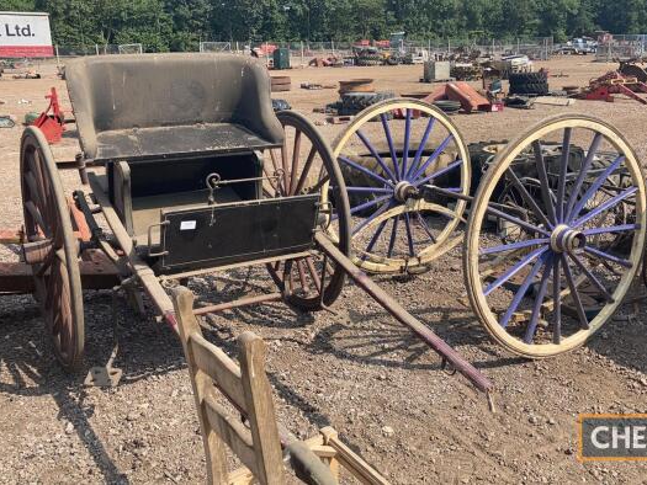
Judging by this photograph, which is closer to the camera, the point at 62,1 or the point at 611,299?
the point at 611,299

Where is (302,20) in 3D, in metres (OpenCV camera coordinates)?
(-2.12, -22.70, 68.62)

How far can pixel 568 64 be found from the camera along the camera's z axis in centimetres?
4419

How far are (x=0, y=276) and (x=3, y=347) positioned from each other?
573mm

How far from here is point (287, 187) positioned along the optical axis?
5.30m

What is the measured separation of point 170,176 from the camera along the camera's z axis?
519 cm

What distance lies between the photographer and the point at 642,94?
22391 mm

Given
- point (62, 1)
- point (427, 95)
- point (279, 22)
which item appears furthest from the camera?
point (279, 22)

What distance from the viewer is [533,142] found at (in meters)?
4.13

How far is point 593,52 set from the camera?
58338 mm

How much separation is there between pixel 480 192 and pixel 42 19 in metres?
41.5

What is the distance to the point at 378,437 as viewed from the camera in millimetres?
3749

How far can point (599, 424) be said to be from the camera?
3.82 meters

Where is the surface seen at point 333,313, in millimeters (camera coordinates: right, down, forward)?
(77, 544, 5157)

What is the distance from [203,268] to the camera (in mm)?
4193

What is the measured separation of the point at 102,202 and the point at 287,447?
2880 mm

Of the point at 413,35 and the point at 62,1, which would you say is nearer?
the point at 62,1

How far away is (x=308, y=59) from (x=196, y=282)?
45.0 meters

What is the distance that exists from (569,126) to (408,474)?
2360mm

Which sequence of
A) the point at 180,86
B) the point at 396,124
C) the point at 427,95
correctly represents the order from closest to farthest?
the point at 180,86 < the point at 396,124 < the point at 427,95

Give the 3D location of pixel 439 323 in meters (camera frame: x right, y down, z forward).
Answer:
(0.91, 0.63, 5.24)

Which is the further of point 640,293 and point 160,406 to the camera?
point 640,293

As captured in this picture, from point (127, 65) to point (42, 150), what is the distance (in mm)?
942
